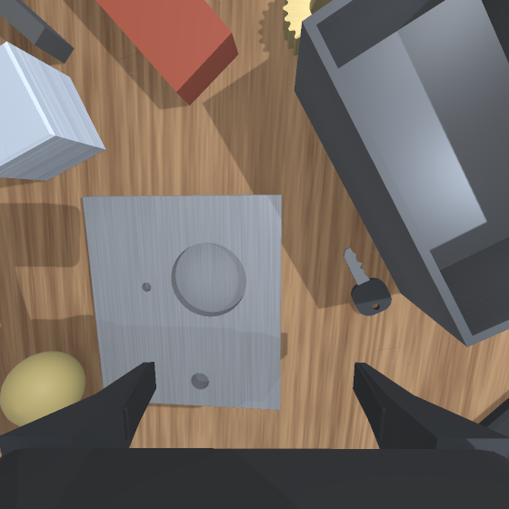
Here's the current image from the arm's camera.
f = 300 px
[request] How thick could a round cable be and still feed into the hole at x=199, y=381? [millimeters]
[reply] 11
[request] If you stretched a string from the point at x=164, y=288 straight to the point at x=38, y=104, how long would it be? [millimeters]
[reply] 106
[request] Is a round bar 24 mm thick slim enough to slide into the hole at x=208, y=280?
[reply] Yes.
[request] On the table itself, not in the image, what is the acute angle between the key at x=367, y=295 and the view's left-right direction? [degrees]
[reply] 62
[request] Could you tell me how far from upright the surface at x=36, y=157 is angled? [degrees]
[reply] 0
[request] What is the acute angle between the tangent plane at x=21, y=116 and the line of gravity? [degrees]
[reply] 90
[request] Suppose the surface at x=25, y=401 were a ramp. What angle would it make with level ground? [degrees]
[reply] 22
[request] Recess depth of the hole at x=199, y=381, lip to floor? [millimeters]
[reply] 8
